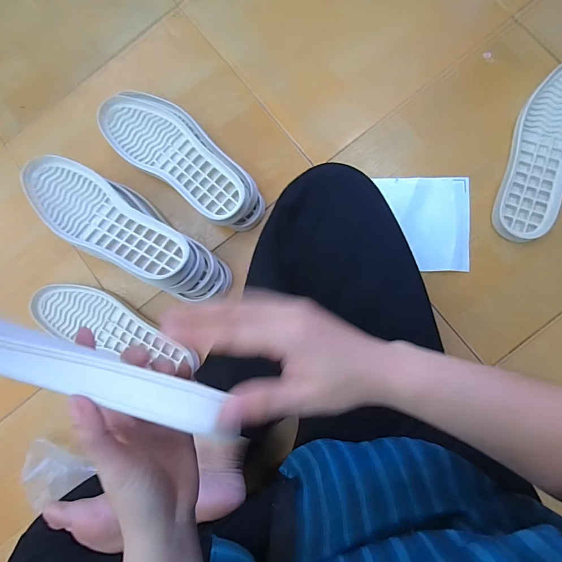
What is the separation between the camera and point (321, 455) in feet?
1.22

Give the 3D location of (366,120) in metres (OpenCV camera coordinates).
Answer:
(0.138, -0.262, 0.582)

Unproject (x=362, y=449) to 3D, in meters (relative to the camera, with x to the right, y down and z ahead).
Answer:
(0.083, 0.172, 0.364)

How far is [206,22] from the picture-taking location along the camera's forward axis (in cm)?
61.8

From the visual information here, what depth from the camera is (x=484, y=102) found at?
1.849 feet

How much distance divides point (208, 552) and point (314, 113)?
62.8cm

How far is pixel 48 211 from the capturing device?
51.5cm

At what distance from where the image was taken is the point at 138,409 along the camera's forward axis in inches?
8.75

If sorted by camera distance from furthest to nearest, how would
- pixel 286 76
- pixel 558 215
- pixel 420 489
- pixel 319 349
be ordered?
pixel 286 76 > pixel 558 215 > pixel 420 489 > pixel 319 349

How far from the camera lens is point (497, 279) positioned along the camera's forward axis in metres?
0.54

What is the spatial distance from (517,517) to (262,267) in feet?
1.08

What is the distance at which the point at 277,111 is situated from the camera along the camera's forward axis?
1.963ft

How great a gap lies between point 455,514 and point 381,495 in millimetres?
60

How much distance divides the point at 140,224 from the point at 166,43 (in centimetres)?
36.0

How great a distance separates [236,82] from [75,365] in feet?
1.80

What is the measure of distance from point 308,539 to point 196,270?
330mm

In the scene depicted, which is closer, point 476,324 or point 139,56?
point 476,324

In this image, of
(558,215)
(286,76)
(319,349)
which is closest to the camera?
(319,349)

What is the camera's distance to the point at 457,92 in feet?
1.87

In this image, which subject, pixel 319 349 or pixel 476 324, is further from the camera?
pixel 476 324

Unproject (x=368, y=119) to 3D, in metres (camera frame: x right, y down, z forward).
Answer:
(0.143, -0.264, 0.582)

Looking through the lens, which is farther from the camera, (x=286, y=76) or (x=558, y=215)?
(x=286, y=76)

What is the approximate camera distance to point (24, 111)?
63.9 centimetres
